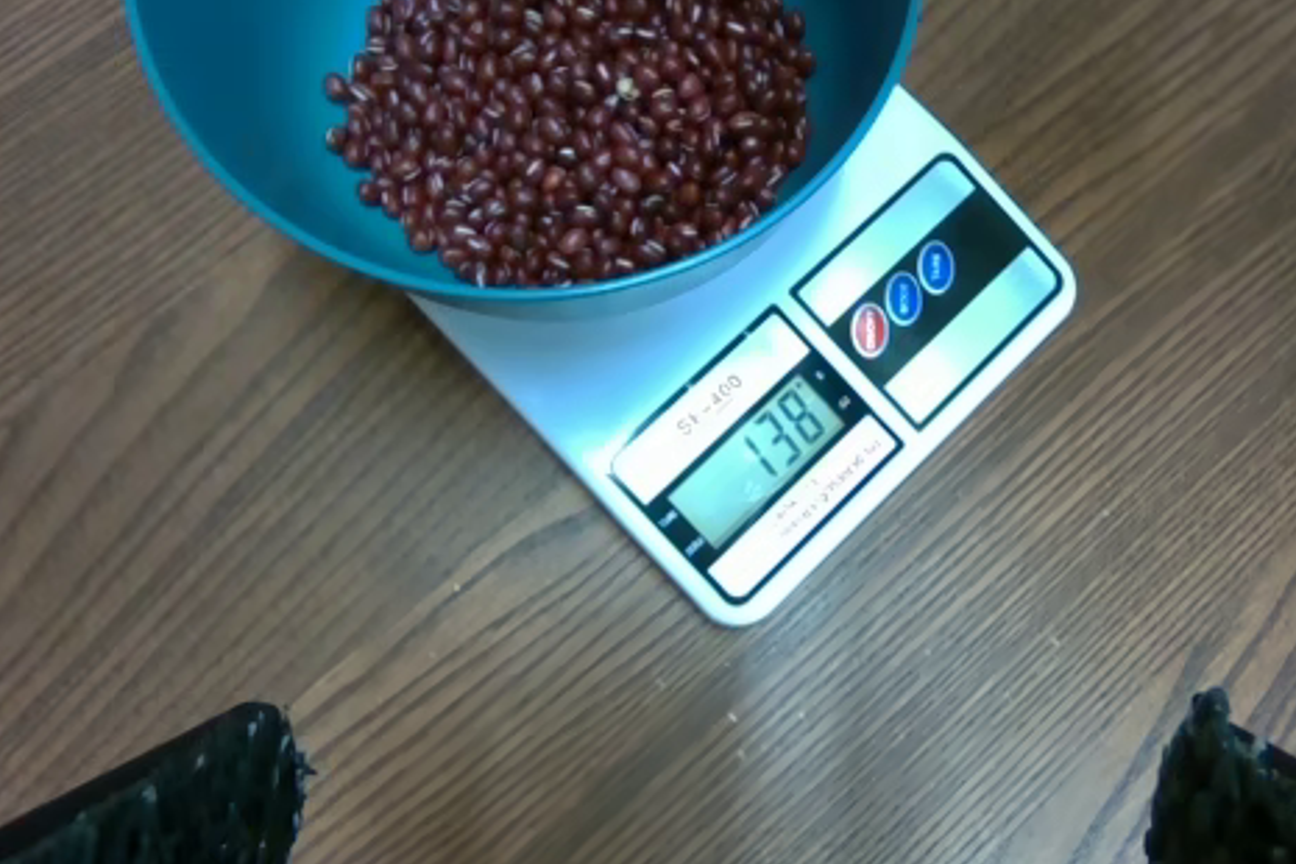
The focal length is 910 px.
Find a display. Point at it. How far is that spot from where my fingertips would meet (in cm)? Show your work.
Where the fingertips would meet: pixel (734, 758), depth ~ 9.5 cm
Display: pixel (773, 447), depth ~ 26.0 cm
Forward = object depth - fingertip depth = 26.0 - 9.5 = 16.5 cm
Right of the fingertips ~ 0.9 cm
Down from the fingertips ~ -3.1 cm
Distance = sqrt(forward**2 + right**2 + down**2) = sqrt(16.5**2 + 0.9**2 + (-3.1)**2) = 16.8 cm
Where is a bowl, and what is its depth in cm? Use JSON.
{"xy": [246, 1], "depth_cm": 21.4}
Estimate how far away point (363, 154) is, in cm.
23.8
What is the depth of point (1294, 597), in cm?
28.0
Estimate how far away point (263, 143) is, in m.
0.208
